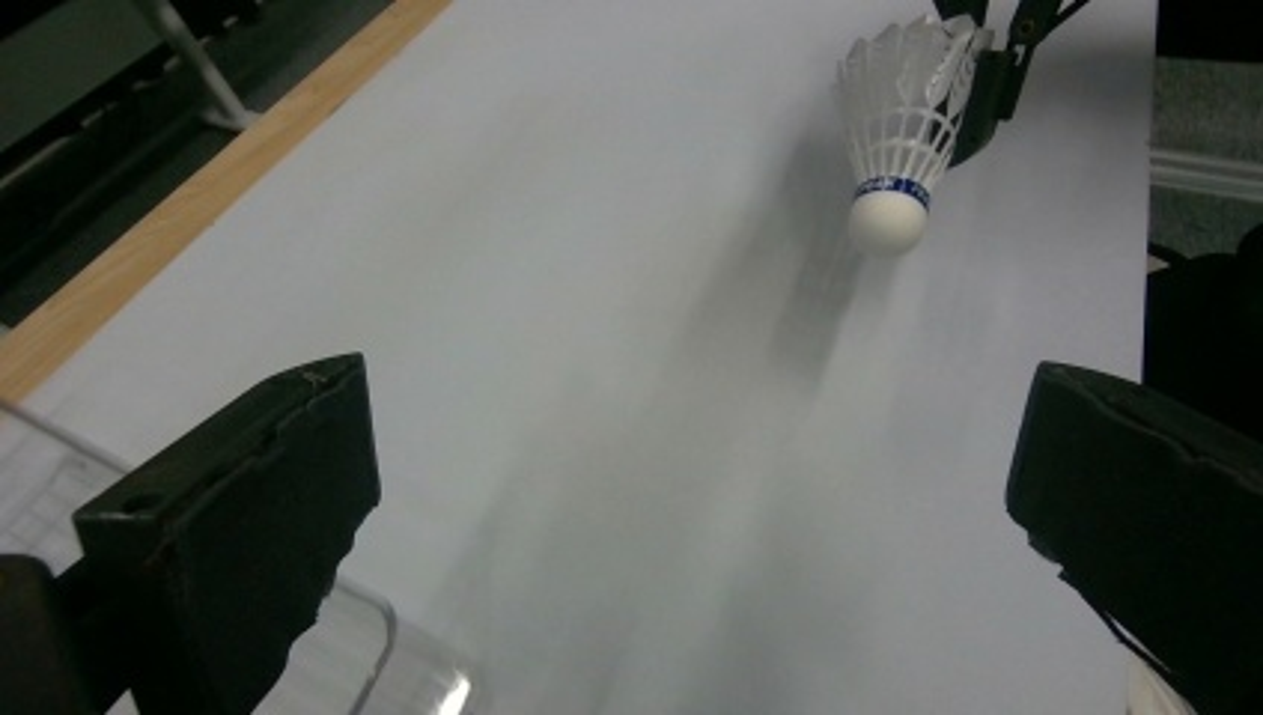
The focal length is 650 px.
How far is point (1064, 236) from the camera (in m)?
0.307
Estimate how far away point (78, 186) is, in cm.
144.3
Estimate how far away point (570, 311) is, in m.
0.321
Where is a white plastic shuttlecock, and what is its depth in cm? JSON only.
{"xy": [907, 72], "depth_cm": 22.9}
